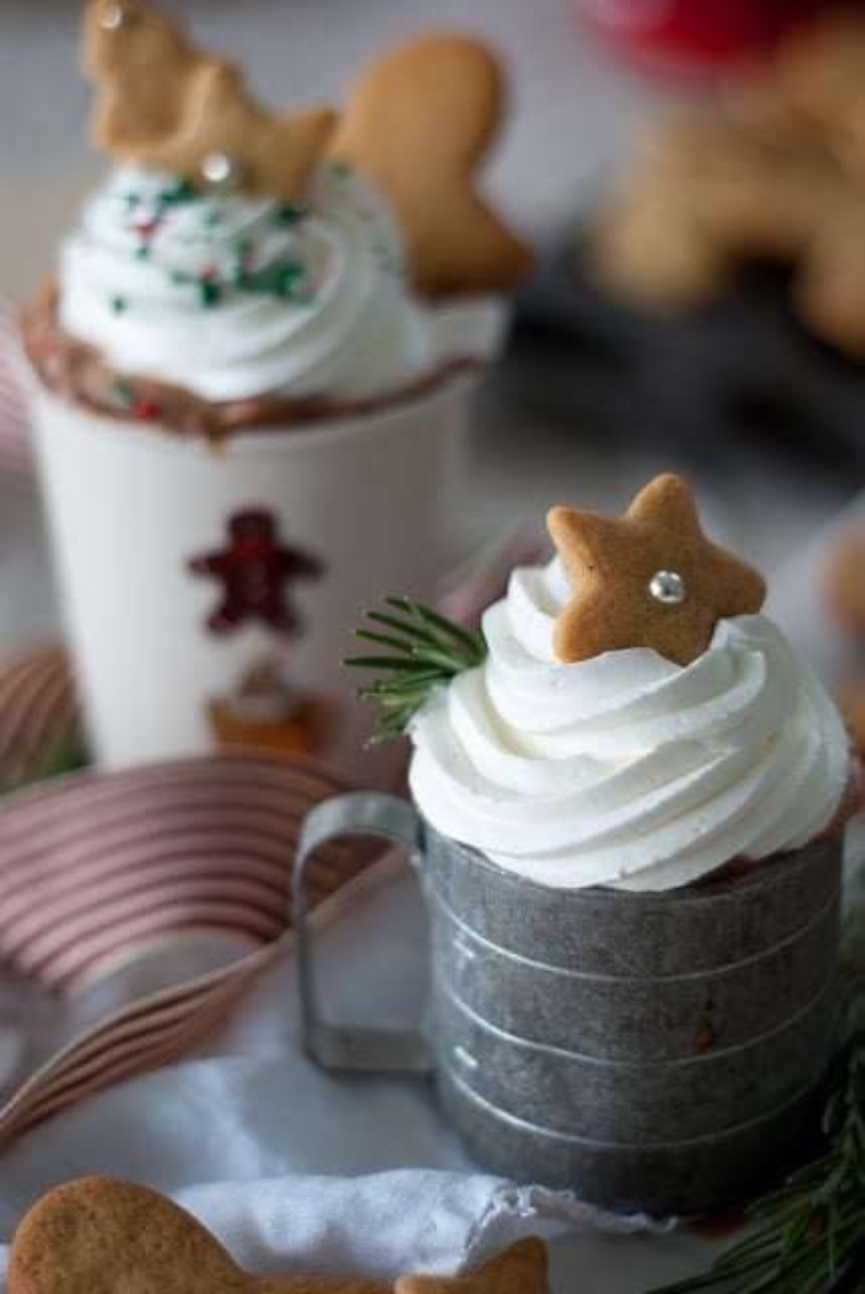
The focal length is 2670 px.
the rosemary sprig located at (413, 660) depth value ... 19.8 inches
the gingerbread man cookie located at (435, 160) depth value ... 25.0 inches
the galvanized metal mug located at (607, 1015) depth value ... 18.8 inches
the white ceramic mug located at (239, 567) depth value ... 23.4 inches
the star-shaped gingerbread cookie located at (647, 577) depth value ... 18.8 inches
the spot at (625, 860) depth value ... 18.2 inches
